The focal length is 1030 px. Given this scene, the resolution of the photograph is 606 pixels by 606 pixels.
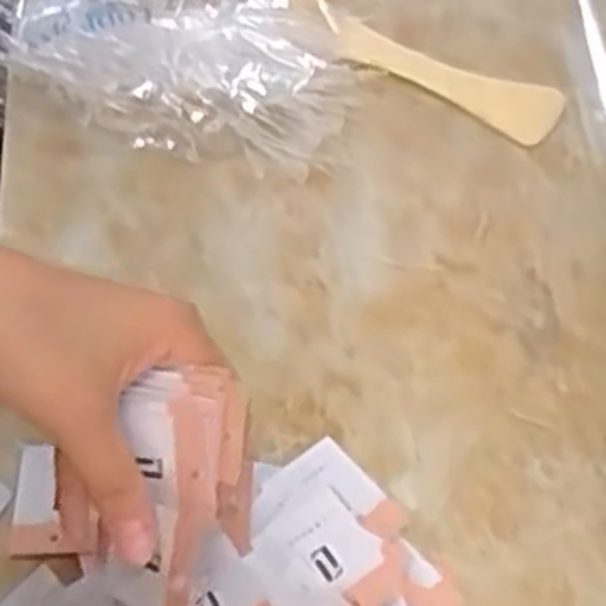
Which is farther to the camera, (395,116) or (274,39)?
(395,116)

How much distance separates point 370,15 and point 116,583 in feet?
1.059

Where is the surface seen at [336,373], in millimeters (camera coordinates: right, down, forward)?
(14, 31, 452)

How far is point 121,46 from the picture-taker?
490 millimetres

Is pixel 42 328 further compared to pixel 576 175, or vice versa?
pixel 576 175

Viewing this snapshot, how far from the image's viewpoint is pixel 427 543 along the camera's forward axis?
0.424 m

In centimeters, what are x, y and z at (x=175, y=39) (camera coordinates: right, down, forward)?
(-6.0, -12.4, 47.8)

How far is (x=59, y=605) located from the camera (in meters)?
0.405

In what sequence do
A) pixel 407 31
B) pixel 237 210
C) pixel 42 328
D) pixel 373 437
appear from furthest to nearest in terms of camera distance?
pixel 407 31, pixel 237 210, pixel 373 437, pixel 42 328

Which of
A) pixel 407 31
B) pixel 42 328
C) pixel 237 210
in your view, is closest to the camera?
pixel 42 328

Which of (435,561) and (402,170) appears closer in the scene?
(435,561)

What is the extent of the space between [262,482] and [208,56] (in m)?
0.198

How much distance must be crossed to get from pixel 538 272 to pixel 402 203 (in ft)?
0.230

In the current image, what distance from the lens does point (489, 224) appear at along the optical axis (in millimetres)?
489

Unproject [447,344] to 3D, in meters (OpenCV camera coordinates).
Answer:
(0.063, 0.018, 0.458)

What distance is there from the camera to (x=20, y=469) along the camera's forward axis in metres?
0.434

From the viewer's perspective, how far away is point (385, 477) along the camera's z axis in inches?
17.09

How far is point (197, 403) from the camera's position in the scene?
0.367 m

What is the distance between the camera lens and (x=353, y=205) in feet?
1.610

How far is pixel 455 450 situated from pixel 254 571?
107 mm

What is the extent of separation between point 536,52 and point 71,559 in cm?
33.6

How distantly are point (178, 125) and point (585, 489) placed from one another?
245 mm

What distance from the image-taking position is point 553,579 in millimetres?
419
